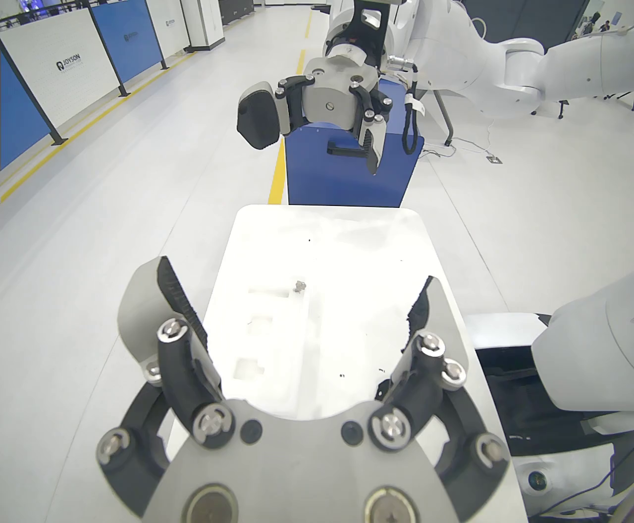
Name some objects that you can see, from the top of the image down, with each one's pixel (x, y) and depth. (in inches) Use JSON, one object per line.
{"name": "white partition panel", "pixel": [166, 16], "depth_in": 149.2}
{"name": "blue partition panel", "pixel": [126, 28], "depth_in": 117.9}
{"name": "small gray metal part", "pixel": [171, 331], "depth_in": 3.2}
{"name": "small gray metal part", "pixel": [428, 342], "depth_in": 3.2}
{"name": "small gray metal part", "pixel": [453, 376], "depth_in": 3.0}
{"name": "small gray metal part", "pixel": [215, 418], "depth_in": 2.3}
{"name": "small gray metal part", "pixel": [393, 431], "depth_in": 2.3}
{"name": "small gray metal part", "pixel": [116, 439], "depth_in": 2.5}
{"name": "small gray metal part", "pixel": [490, 448], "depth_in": 2.4}
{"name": "small gray metal part", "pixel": [213, 503], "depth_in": 1.9}
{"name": "small gray metal part", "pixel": [388, 504], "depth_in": 1.8}

